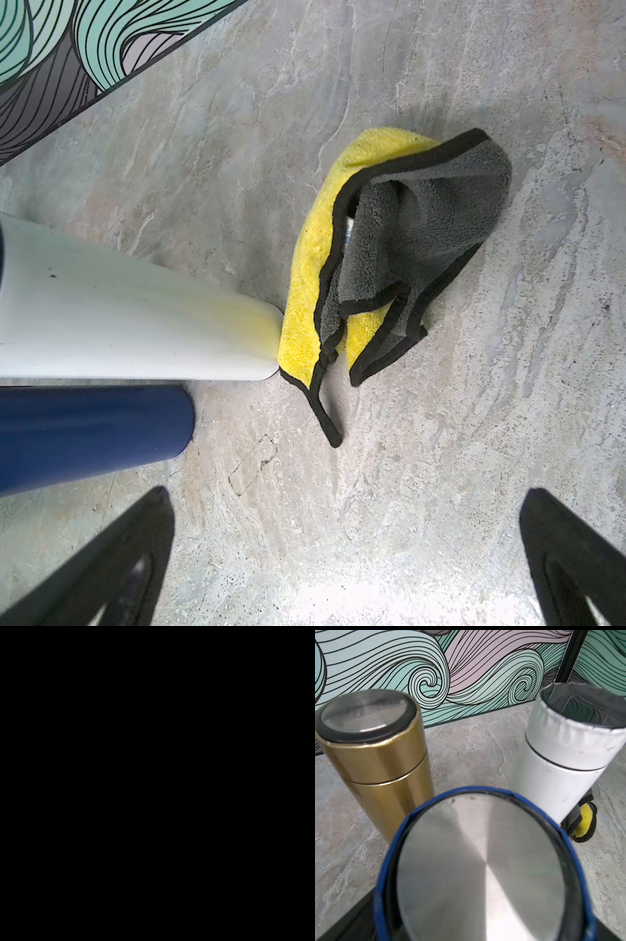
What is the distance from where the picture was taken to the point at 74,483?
40.7cm

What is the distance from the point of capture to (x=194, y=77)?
16.63 inches

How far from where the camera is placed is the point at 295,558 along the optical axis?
273 millimetres

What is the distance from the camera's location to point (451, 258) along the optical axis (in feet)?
0.779

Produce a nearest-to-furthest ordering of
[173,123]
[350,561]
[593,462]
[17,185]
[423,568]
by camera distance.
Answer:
1. [593,462]
2. [423,568]
3. [350,561]
4. [173,123]
5. [17,185]

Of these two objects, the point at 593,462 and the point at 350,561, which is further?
the point at 350,561

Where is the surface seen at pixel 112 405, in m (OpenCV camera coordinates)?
(-0.153, 0.066, 0.285)

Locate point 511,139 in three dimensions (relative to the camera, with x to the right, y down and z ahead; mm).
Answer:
(144, -117, 242)

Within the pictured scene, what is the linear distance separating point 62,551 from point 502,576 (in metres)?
0.433

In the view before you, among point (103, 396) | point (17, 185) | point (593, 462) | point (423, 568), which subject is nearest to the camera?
point (593, 462)

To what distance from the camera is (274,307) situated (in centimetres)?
30.7

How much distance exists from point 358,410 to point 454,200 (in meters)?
0.155

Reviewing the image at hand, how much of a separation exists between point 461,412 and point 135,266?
0.711ft

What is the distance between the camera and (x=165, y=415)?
0.317 metres

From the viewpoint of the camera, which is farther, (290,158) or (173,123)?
(173,123)

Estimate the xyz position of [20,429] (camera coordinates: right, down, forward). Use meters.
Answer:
(-0.180, 0.067, 0.234)

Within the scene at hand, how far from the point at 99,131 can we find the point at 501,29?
49.6 centimetres

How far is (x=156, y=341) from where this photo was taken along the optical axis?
7.84 inches

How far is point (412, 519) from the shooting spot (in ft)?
0.777

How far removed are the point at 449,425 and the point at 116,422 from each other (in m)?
0.248

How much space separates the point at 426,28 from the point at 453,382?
275 mm

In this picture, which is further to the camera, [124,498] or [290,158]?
[124,498]

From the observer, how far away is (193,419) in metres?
0.339
